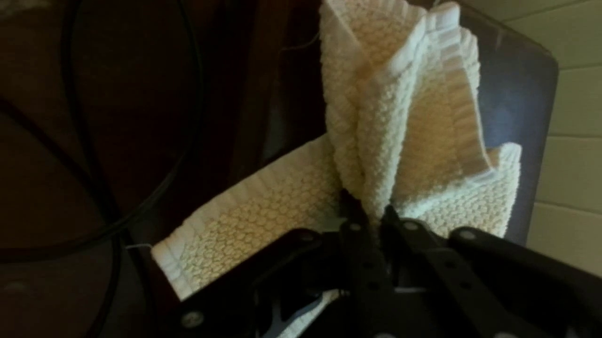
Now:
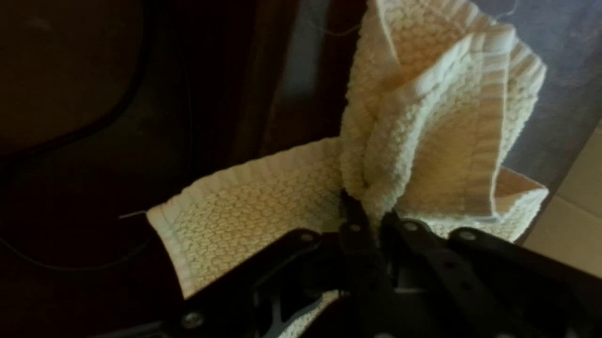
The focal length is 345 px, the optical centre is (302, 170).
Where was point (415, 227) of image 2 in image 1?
on the gripper
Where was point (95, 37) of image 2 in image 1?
[65, 287]
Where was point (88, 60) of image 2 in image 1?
[56, 308]
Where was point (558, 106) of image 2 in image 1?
hidden
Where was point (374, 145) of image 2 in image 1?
moved
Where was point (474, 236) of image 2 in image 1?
on the gripper
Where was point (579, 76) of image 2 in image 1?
hidden
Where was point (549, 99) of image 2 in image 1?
hidden
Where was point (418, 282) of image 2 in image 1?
on the gripper
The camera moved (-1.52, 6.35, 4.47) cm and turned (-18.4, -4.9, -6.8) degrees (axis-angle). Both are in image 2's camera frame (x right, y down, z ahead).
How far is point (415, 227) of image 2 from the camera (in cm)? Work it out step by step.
Same point in image 1: it moves with the camera, so can't triangulate
Depth ~ 12.7 cm
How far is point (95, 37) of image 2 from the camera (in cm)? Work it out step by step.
Same point in image 1: (65, 287)
Lens distortion: small
With the camera's turn undone = (65, 287) rotated by (18.4, 4.9, 6.8) degrees = (110, 145)
Parallax in y = 145 - 37 = 108 px
Pixels from centre = 145 - 170 = -25 px
Depth = (focal length * move down - pixels from centre * move ahead) / parallax = (345 * 6.35 - (-25) * 4.47) / 108 = (2190.75 - (-111.75)) / 108 = 2302.5 / 108 = 21.3 cm
